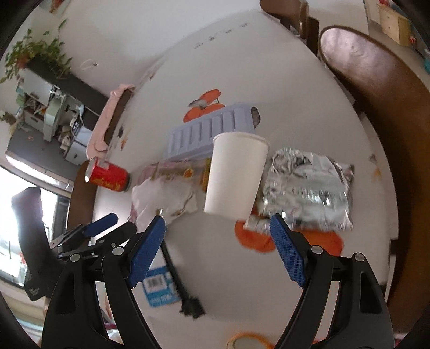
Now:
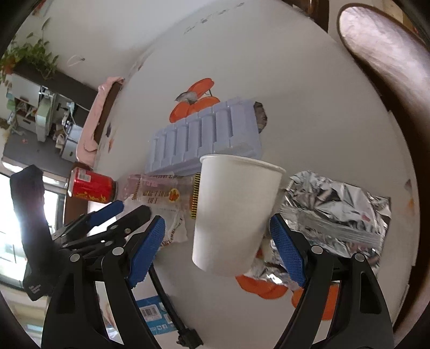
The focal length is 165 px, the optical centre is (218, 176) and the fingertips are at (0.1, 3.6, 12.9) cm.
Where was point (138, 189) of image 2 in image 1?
[156, 172]
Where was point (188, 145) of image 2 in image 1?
[201, 136]
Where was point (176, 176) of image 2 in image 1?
[190, 160]
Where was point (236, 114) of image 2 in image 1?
[238, 114]
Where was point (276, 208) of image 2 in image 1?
[266, 174]
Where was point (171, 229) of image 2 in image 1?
[184, 199]
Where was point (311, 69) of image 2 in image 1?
[296, 81]
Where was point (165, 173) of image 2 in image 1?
[181, 159]
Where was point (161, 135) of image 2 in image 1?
[178, 130]
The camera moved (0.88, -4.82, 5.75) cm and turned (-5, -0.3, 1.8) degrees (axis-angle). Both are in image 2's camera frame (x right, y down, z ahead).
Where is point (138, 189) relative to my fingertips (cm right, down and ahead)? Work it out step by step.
Match in image 1: (156, 172)
Lens distortion: too large to triangulate
Depth by eye: about 23.3 cm
Right of the camera: about -12.2 cm
Down from the camera: about 2.1 cm
Offset = (right, down, depth) - fingertips = (-12.2, 2.1, 23.3) - (0.1, 3.6, 12.9) = (-12.3, -1.5, 10.4) cm
Would closing now pinch that exact spot? no
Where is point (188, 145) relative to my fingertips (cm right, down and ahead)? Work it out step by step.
Match in image 1: (201, 136)
Lens distortion: small
Without the rotation = (201, 136) rotated by (5, 0.3, -1.8) degrees = (200, 121)
Shift in y = 121 - 145 = -24 px
Pixels from centre = 121 - 176 = -55 px
Depth = (focal length * move down - pixels from centre * move ahead) / shift = (165 * (-4.82) - (-55) * 5.75) / (-24) = (-795.3 - (-316.25)) / (-24) = -479.05 / (-24) = 20.0 cm
Right of the camera = (x - centre x) * depth / focal length = (188 - 218) * 20.0 / 165 = -3.6 cm
Down from the camera = (y - centre y) * depth / focal length = (145 - 176) * 20.0 / 165 = -3.8 cm
Offset = (right, down, depth) - fingertips = (-3.6, -3.8, 20.0) - (0.1, 3.6, 12.9) = (-3.7, -7.4, 7.1) cm
Would closing now pinch that exact spot? no
